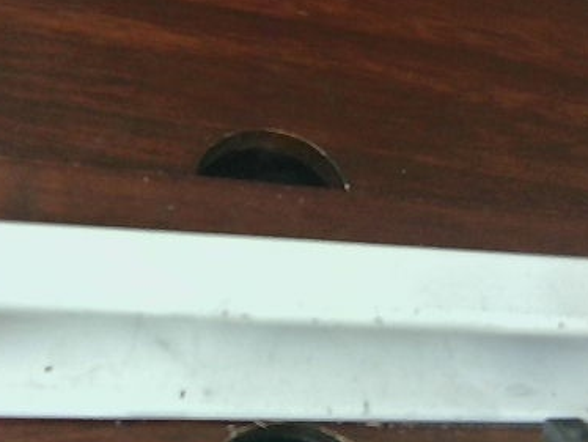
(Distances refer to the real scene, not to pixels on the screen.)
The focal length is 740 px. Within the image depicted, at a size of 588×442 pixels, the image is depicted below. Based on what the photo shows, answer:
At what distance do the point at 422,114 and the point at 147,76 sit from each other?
0.253 feet

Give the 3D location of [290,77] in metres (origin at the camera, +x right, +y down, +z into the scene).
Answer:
(-0.001, -0.040, 0.205)

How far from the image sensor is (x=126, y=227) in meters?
0.168

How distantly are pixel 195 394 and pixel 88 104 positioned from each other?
82 mm

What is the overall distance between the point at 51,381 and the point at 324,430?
55 millimetres

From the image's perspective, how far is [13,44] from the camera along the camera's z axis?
0.188 metres

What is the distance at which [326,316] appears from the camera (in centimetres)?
13.4

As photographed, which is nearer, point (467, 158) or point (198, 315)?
point (198, 315)

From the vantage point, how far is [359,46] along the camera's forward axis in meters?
0.218

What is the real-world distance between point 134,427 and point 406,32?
144 mm

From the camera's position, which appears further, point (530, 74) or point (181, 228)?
point (530, 74)

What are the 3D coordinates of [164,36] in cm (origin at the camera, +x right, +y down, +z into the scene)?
(-3.6, -5.0, 20.1)

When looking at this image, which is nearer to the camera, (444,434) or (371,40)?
(444,434)

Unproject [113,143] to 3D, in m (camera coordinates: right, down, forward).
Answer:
(-0.044, -0.019, 0.179)

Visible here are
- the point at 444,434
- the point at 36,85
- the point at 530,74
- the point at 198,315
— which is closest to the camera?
the point at 198,315

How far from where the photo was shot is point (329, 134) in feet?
0.649

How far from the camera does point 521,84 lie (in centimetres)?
22.6

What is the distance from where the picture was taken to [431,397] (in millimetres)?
153

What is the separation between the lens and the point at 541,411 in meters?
0.158

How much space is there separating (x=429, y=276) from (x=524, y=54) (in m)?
0.119

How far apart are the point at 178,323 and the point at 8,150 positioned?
6.3cm

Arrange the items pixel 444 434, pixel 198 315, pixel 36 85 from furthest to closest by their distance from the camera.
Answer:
1. pixel 36 85
2. pixel 444 434
3. pixel 198 315

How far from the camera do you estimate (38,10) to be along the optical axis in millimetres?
195
